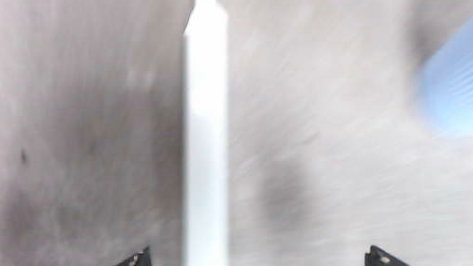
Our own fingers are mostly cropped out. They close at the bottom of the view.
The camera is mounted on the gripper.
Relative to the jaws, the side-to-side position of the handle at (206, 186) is 1 inch to the left.
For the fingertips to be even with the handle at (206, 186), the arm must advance 3 inches.
